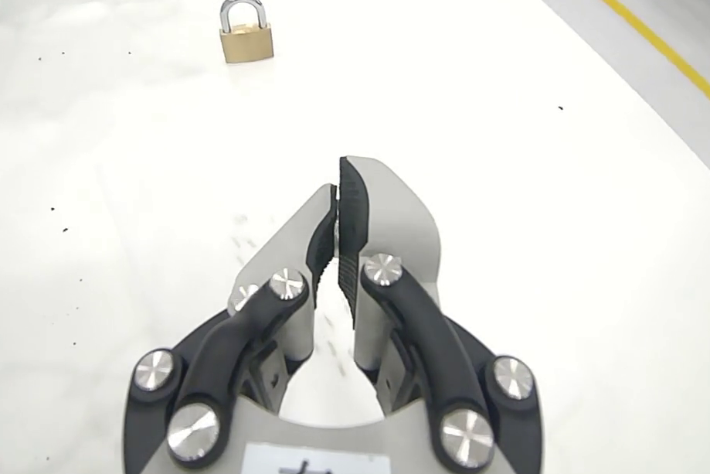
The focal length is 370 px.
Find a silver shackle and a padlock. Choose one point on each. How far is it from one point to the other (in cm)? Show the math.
Silver shackle: at (231, 1), depth ≈ 30.5 cm
Padlock: at (245, 43), depth ≈ 32.6 cm
Gap across the image ≈ 2.9 cm
Depth gap = 32.6 - 30.5 = 2.1 cm
Total distance = √(gap across the image² + depth gap²) = √(2.9² + 2.1²) = 3.6 cm
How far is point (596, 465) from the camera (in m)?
0.189
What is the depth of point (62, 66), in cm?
33.8
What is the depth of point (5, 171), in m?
0.276
